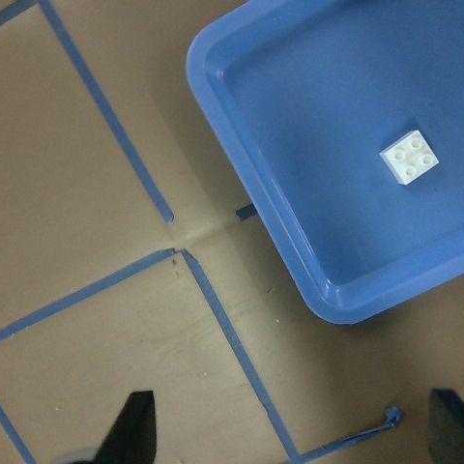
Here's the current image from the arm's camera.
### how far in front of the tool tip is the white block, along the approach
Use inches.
8.5

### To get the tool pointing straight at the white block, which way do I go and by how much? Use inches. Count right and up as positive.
4.2, 3.8

